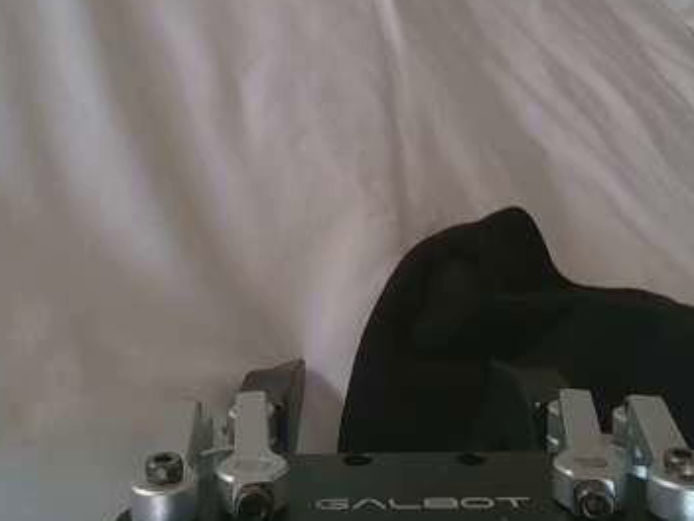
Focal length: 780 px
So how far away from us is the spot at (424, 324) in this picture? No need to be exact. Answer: Approximately 0.22 m
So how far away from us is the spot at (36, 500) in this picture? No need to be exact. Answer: Approximately 0.14 m
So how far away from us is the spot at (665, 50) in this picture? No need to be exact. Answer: Approximately 0.83 m
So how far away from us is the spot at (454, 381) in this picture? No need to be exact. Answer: Approximately 0.21 m
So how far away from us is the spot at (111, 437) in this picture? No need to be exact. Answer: Approximately 0.15 m
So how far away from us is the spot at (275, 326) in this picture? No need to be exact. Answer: Approximately 0.21 m
